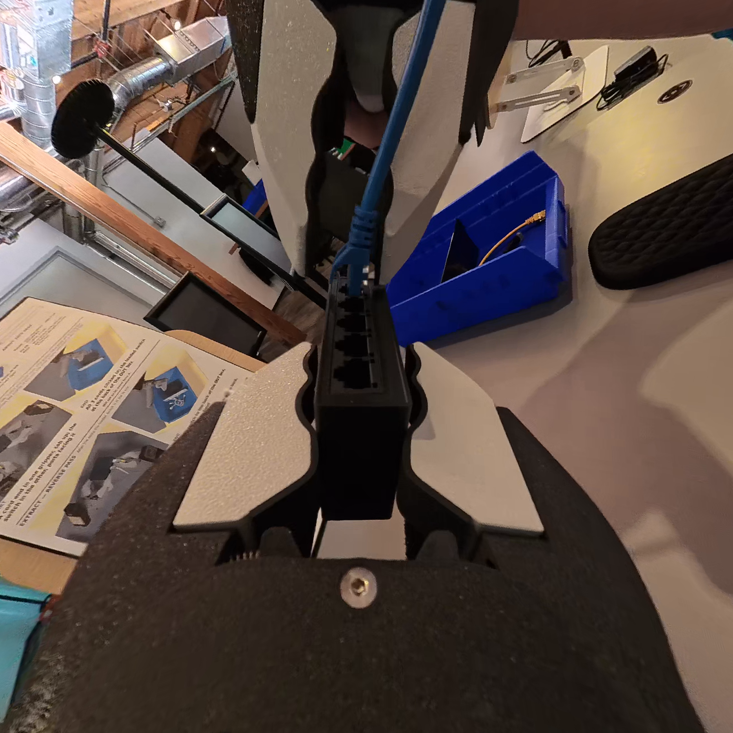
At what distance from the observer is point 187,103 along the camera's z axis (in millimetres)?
4906

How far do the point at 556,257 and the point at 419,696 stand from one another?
17.00 inches

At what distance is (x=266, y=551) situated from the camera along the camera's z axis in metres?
0.06

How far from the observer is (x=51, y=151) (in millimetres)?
2702

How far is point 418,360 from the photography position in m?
0.12

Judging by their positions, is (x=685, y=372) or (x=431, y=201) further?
(x=685, y=372)

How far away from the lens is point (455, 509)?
0.07 m

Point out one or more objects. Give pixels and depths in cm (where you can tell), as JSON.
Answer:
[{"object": "blue ethernet cord", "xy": [393, 124]}, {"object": "blue bin", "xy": [487, 275], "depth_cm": 38.8}, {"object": "white table", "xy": [597, 438], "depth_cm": 28.8}, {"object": "black switch", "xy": [361, 450], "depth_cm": 8.5}, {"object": "printed instruction sheet", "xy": [80, 397], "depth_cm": 41.1}, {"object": "yellow cord", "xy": [514, 231]}]

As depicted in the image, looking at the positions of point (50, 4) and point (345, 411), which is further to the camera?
point (50, 4)

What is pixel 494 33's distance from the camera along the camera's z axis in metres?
0.10

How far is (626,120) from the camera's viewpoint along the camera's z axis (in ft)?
1.62

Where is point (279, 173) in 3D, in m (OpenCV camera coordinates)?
(-0.032, -0.071, 0.116)

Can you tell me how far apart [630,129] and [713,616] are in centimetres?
60.7

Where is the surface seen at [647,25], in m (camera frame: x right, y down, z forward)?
(0.158, -0.192, 0.180)

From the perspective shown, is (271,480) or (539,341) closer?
(271,480)

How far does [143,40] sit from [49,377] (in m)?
6.03

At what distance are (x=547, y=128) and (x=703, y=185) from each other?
0.52 meters

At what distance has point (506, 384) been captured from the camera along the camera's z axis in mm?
390
